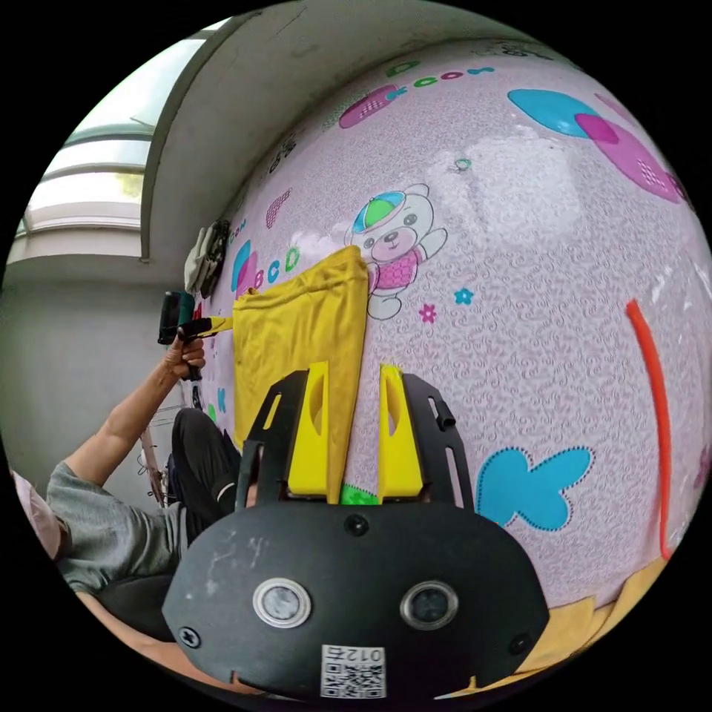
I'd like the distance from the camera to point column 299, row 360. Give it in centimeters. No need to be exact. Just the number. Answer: 25
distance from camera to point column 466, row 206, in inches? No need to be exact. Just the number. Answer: 5
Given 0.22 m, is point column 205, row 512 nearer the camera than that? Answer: no
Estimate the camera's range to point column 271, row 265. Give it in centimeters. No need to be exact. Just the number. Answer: 36
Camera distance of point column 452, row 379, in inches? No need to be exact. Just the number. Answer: 6
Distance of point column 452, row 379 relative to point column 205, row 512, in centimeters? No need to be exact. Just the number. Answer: 72
